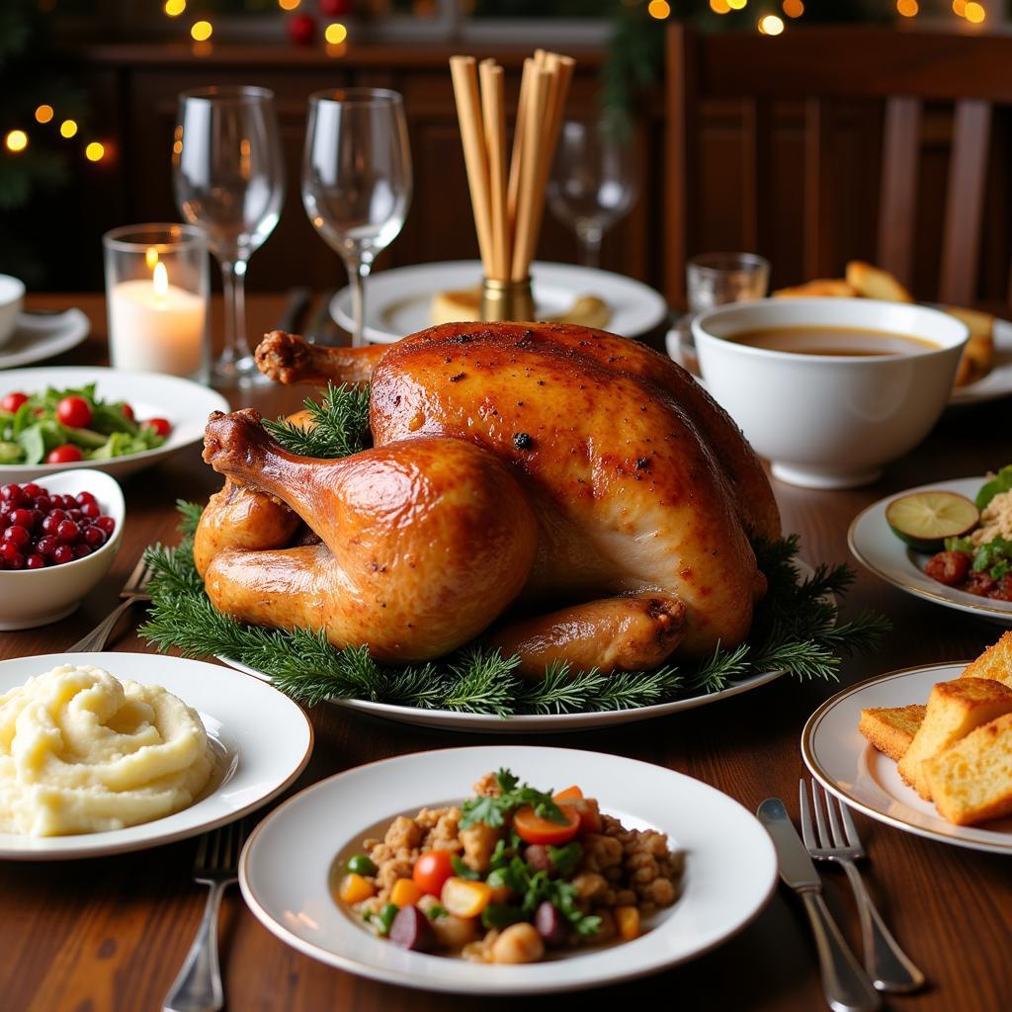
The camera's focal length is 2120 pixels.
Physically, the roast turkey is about 32 centimeters in length.
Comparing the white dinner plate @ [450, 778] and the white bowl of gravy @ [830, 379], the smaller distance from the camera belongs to the white dinner plate.
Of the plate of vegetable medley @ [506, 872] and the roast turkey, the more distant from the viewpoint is the roast turkey.
